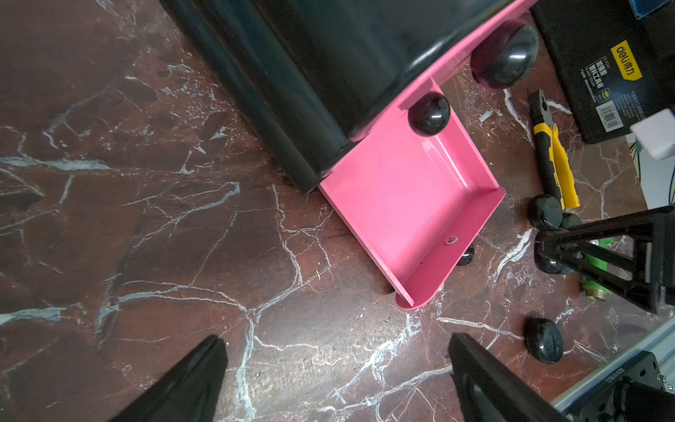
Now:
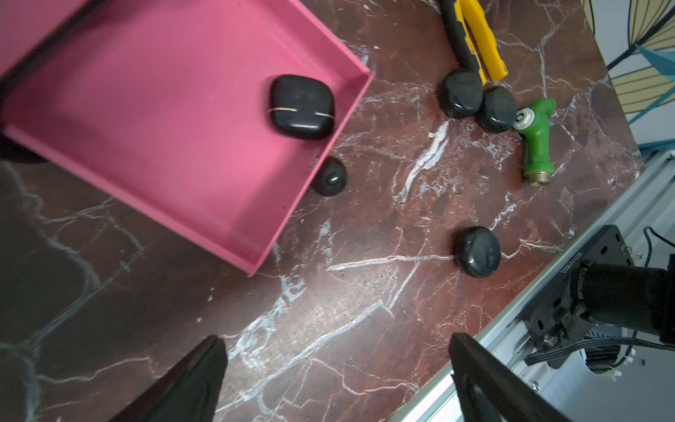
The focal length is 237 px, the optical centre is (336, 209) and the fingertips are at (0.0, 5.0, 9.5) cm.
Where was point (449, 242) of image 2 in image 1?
[522, 325]
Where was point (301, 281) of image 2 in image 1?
[418, 322]
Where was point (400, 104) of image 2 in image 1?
[501, 208]
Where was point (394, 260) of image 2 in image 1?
[482, 327]
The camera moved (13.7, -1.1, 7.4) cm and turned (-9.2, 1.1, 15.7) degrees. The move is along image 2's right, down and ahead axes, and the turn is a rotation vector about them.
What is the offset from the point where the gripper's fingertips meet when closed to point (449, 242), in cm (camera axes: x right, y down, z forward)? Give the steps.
Same point in image 1: (522, 325)
Lens distortion: small
Corrected for the turn = (522, 325) rotated by (9.2, -1.1, -15.7) degrees = (525, 231)
Parallax in x = 525 - 449 = 76 px
Pixels from centre = 525 - 336 = 189 px
Depth = (focal length * move right - pixels from centre * move ahead) / parallax = (237 * 13.7 - 189 * 7.4) / 76 = (3246.9 - 1398.6) / 76 = 1848.3 / 76 = 24.3 cm
Right of the camera ≈ 11.6 cm
Down from the camera ≈ 3.1 cm
From the fingertips = (right, down, depth) - fingertips = (11.6, 3.1, 24.3) - (0.0, 5.0, 9.5) = (11.6, -1.9, 14.8) cm
Would closing now pinch that exact spot? no
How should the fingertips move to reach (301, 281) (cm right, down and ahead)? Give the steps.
Same point in image 1: (418, 322)
Lens distortion: small
Corrected for the turn = (418, 322) rotated by (9.2, -1.1, -15.7) degrees = (430, 254)
Parallax in x = 430 - 301 = 129 px
Pixels from centre = 430 - 336 = 94 px
Depth = (focal length * move right - pixels from centre * move ahead) / parallax = (237 * 13.7 - 94 * 7.4) / 129 = (3246.9 - 695.6) / 129 = 2551.3 / 129 = 19.8 cm
Right of the camera ≈ -3.0 cm
Down from the camera ≈ 5.6 cm
From the fingertips = (right, down, depth) - fingertips = (-3.0, 5.6, 19.8) - (0.0, 5.0, 9.5) = (-3.0, 0.6, 10.3) cm
Would closing now pinch that exact spot? no
